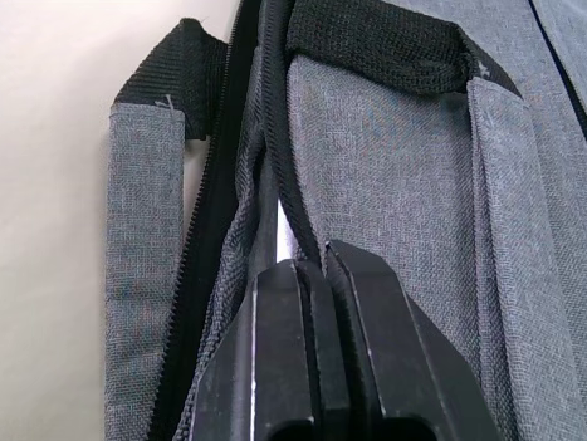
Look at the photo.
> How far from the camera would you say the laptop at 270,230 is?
about 4.1 in
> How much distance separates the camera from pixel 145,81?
about 4.6 in
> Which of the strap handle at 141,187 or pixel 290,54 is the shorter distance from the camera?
the strap handle at 141,187
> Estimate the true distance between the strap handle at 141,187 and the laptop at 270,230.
about 1.2 in
